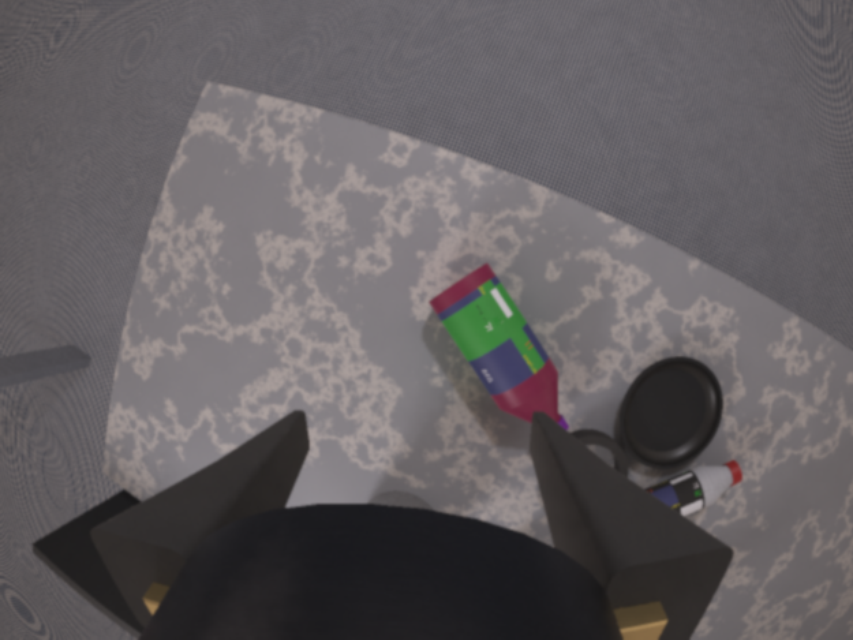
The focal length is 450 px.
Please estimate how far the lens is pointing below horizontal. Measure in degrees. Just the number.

82

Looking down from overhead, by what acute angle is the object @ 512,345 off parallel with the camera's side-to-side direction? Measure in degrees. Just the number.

56

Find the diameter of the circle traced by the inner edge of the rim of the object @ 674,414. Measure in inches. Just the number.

4.9

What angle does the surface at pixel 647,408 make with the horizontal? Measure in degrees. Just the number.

0

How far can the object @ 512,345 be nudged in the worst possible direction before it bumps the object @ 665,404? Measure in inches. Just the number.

2.5

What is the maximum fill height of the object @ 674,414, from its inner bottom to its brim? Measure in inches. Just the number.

0.6

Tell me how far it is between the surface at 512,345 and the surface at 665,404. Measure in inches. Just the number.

8.3

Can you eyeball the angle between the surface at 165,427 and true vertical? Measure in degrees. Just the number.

90

